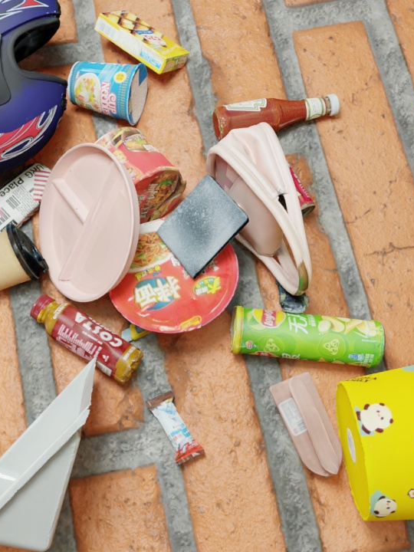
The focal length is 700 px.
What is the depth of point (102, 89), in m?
1.09
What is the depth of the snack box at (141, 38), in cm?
116.6
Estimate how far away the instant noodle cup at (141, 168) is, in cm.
107.2
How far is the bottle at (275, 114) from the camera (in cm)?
114.1
